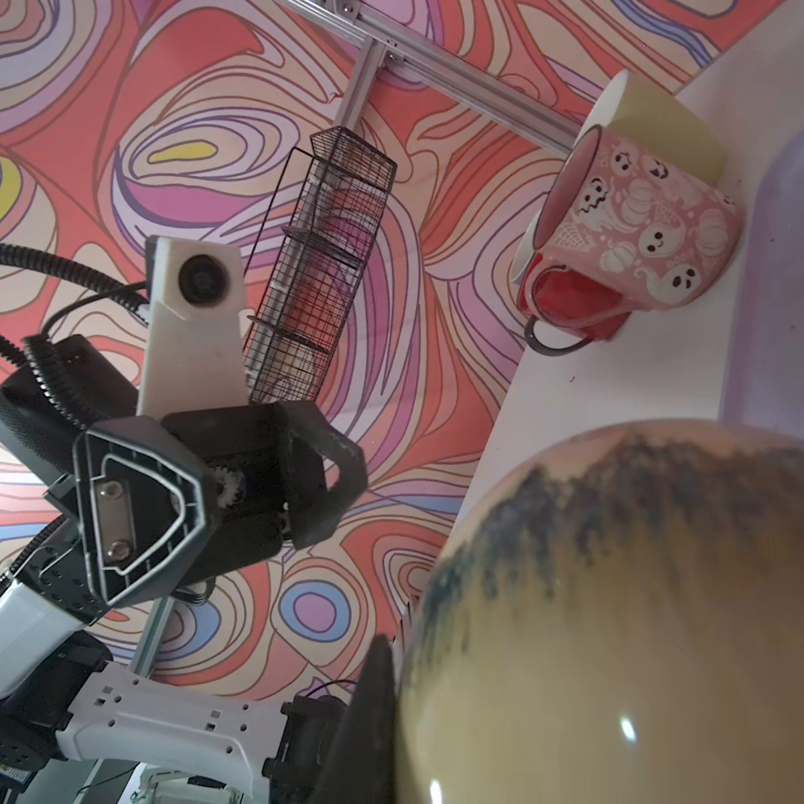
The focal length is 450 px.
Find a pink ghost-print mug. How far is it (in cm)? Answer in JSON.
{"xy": [638, 227], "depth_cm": 30.3}
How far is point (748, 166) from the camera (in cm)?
33.1
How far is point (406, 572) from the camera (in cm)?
75.1
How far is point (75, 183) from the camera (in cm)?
66.7
